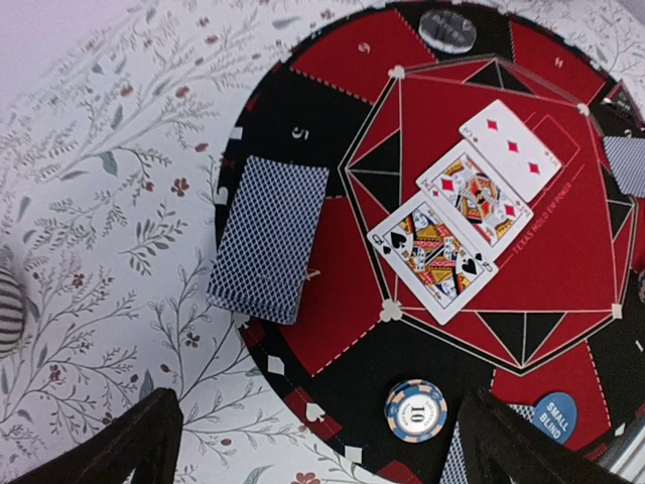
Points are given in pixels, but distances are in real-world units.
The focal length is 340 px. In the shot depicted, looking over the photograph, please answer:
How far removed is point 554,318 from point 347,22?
13.12 inches

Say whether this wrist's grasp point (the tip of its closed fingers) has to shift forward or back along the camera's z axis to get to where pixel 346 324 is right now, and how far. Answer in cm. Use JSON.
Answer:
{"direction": "forward", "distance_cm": 13.6}

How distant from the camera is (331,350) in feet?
0.74

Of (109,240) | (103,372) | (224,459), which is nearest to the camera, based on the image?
(224,459)

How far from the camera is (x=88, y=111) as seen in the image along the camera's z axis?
0.30 metres

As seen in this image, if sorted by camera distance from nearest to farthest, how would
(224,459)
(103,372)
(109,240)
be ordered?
(224,459)
(103,372)
(109,240)

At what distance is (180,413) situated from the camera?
94mm

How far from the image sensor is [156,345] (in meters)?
0.23

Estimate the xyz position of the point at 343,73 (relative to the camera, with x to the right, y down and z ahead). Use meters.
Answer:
(0.021, -0.148, 0.286)

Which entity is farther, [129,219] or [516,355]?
[129,219]

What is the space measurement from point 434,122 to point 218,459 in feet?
1.04

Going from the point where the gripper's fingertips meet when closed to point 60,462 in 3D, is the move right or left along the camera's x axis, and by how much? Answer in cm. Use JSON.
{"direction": "left", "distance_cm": 5.5}

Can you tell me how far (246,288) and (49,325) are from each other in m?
0.21

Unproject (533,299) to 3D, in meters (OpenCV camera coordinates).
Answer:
(0.162, 0.047, 0.223)

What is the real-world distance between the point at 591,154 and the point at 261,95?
316 millimetres

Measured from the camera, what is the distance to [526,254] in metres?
0.23

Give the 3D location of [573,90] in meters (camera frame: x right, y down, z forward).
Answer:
(0.269, -0.156, 0.273)

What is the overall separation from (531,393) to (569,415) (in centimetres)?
4.4

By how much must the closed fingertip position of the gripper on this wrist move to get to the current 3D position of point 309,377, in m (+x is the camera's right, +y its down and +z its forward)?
(-0.007, 0.043, 0.127)

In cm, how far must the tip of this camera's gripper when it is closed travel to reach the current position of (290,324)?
12.7

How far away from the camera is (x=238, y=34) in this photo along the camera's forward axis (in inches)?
12.34

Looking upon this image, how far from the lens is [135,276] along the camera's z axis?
250 mm

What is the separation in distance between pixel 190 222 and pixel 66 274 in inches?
5.44

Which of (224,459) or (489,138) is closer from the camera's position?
(224,459)

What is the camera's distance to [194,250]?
25.2cm

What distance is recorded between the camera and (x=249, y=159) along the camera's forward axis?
0.797ft

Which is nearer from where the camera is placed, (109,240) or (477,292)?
(477,292)
